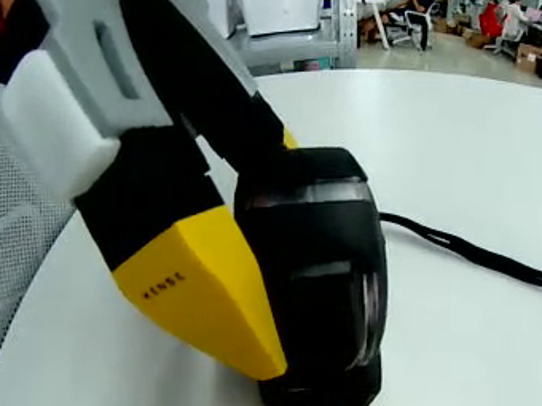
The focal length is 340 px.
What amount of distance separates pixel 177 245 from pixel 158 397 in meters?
0.12

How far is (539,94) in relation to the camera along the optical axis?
405mm

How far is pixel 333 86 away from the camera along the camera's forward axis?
1.402 ft

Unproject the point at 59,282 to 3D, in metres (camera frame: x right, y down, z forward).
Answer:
(-0.159, 0.049, 0.210)

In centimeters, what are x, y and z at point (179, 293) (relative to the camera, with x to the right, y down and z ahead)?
(-1.9, 1.8, 6.5)

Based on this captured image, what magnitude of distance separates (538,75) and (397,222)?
14.343ft

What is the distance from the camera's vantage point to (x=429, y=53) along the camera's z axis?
11.211 feet

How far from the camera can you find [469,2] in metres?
3.92

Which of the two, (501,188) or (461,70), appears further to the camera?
(461,70)

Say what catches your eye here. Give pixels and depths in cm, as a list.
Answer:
- black tape measure (316,271): 8.3 cm

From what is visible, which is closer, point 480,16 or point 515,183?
point 515,183

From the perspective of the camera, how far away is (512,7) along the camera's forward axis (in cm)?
309.8

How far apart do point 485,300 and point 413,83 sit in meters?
0.37

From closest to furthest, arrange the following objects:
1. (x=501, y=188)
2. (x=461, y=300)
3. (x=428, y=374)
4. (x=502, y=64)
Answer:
(x=428, y=374) → (x=461, y=300) → (x=501, y=188) → (x=502, y=64)

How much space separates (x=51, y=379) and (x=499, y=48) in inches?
199.80

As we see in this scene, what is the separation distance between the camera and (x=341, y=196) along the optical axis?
0.09 metres

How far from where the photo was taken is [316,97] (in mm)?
398

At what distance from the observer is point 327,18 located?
46.59 inches
